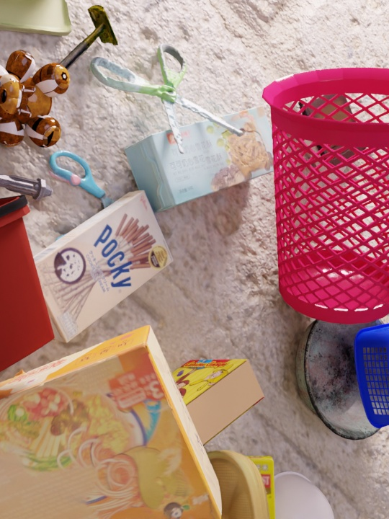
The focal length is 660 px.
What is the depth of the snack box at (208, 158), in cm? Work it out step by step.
Edge pixels: (134, 180), (271, 132)
True size across the line of sight ≈ 15.5 cm
Apparent size = √((271 - 134)² + (180 - 132)²) = 145 px
Depth = focal length · true size / apparent size = 660 · 15.5 / 145 = 70.6 cm
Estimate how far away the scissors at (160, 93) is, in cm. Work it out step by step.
Edge pixels: (91, 61), (243, 133)
True size across the line of sight ≈ 17.2 cm
Apparent size = √((243 - 91)² + (133 - 61)²) = 168 px
Depth = focal length · true size / apparent size = 660 · 17.2 / 168 = 67.6 cm
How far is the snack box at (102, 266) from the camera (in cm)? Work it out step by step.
Edge pixels: (45, 302), (157, 220)
True size across the line of sight ≈ 13.2 cm
Apparent size = √((157 - 45)² + (302 - 220)²) = 139 px
Depth = focal length · true size / apparent size = 660 · 13.2 / 139 = 62.7 cm
